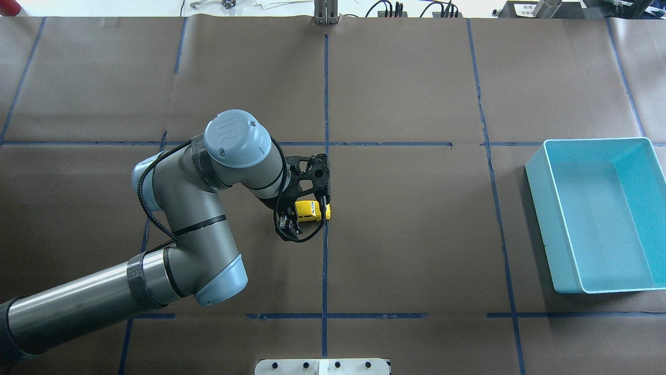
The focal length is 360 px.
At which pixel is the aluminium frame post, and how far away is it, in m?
(325, 12), 0.990 m
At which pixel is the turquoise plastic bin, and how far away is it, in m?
(600, 203), 0.839 m
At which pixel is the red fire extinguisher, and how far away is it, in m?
(8, 8), 1.140 m
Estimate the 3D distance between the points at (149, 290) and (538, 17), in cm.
118.9
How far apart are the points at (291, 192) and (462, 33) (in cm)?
75.6
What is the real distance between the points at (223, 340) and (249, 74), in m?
0.655
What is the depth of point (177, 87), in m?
0.949
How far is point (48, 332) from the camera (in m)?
0.452
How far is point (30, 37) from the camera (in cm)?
100.5
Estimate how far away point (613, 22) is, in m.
1.036
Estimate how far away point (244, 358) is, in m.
0.729
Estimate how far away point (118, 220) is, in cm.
82.3
